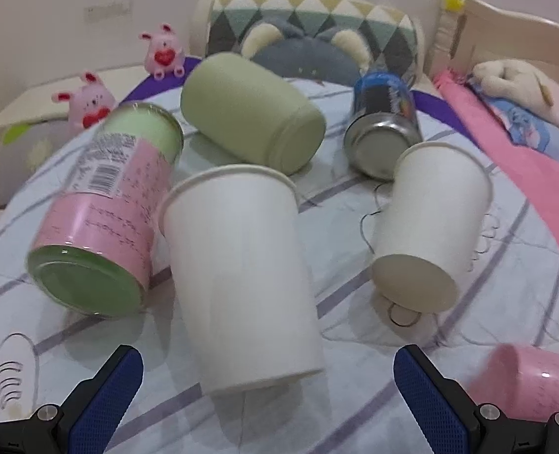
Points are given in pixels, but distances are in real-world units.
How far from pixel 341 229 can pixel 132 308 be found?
136 mm

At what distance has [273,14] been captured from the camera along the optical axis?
752mm

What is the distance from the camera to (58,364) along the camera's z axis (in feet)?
0.388

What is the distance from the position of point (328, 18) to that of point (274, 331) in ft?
3.114

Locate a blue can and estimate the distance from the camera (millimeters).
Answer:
(384, 126), 201 millimeters

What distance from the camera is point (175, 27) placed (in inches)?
36.77

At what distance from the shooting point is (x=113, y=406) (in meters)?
0.074

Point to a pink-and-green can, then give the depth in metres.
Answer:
[110,212], 0.120 metres

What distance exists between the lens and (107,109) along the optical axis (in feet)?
1.485

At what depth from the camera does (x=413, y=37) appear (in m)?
0.758

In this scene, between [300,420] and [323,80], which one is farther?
[323,80]

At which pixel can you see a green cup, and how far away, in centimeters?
(248, 114), 20.0 centimeters

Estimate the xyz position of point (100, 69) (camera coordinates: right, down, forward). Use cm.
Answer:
(-78.4, -73.7, 106.3)

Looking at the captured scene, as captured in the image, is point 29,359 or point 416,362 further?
point 29,359

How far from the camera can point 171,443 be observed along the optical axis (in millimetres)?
104

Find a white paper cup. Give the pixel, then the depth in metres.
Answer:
(243,276), 0.108 metres

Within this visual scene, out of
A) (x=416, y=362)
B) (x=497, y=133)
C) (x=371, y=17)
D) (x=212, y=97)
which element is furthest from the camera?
(x=371, y=17)

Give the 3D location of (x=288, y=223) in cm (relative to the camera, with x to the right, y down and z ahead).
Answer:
(0.4, -0.2, 12.7)

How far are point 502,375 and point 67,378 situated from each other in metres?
0.216

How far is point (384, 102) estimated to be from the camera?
0.694 feet

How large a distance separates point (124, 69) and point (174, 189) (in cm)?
130.8
